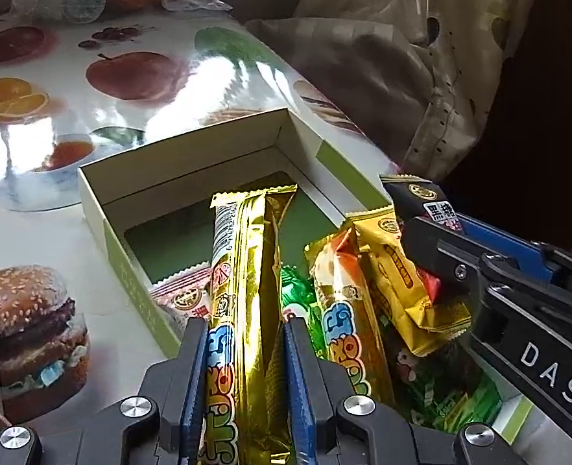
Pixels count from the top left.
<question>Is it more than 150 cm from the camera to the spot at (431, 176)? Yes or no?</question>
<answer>no</answer>
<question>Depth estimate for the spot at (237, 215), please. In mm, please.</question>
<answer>139 mm</answer>
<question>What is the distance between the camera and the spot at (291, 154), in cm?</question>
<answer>27.9 cm</answer>
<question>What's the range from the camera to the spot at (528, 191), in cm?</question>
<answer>79.3 cm</answer>
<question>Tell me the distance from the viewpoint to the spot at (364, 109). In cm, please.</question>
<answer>58.5 cm</answer>
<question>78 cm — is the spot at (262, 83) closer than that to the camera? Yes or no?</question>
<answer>yes</answer>
